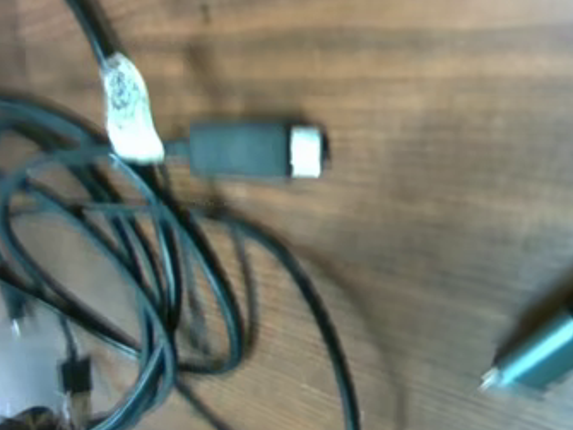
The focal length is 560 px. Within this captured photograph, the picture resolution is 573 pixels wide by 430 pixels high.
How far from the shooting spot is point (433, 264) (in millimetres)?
107

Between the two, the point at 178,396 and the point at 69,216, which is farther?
the point at 178,396

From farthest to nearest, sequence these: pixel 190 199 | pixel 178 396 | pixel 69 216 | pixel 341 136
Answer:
pixel 178 396
pixel 69 216
pixel 190 199
pixel 341 136

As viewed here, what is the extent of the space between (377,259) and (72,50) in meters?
0.117

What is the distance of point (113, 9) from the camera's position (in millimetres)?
150

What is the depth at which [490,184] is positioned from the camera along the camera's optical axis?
0.298 feet

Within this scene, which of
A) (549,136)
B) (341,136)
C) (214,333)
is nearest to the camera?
(549,136)

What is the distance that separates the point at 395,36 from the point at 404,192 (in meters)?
0.029

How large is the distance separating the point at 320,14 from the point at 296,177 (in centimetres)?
3.7

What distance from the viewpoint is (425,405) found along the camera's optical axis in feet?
0.413

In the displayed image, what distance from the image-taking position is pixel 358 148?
0.109 m

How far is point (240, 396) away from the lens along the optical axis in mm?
195

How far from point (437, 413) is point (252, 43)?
0.301ft

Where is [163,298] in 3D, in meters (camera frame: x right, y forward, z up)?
(-0.041, 0.193, -0.029)

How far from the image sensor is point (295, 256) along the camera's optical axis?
0.454 ft

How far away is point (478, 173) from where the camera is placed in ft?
0.301

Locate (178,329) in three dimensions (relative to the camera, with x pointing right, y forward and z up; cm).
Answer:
(-3.9, 20.7, -4.2)

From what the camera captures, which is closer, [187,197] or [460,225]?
[460,225]

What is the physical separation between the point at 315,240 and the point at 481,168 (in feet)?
0.160

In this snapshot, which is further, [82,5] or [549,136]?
[82,5]

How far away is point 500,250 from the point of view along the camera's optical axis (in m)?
0.094

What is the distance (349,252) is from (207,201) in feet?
0.165

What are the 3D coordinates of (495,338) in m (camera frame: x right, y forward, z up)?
(0.040, 0.103, -0.024)
